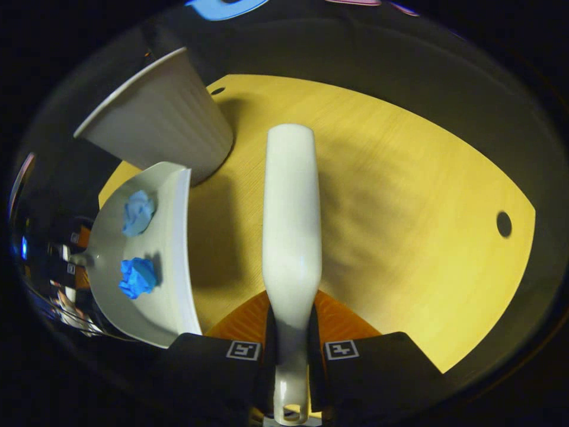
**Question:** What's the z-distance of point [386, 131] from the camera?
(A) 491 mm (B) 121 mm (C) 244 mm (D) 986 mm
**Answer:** C

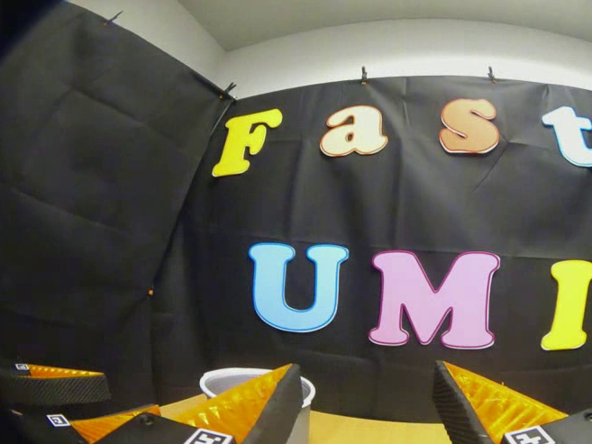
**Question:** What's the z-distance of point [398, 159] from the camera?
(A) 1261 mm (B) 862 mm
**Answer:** B

